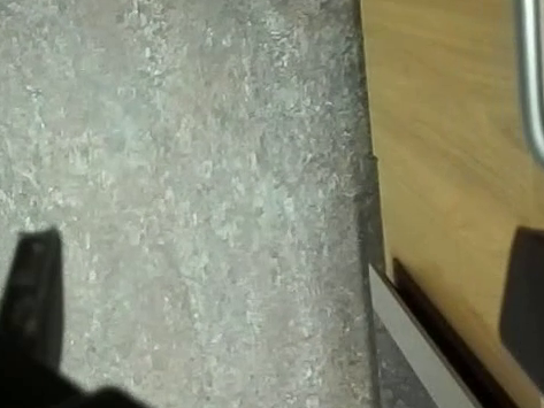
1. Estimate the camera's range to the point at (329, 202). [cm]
Maybe 98.7 cm.
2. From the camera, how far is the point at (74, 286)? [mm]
Approximately 976 mm.
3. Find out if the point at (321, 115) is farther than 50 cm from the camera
Yes
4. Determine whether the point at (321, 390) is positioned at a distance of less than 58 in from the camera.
Yes
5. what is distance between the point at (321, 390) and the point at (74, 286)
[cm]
Roughly 32.3 cm.
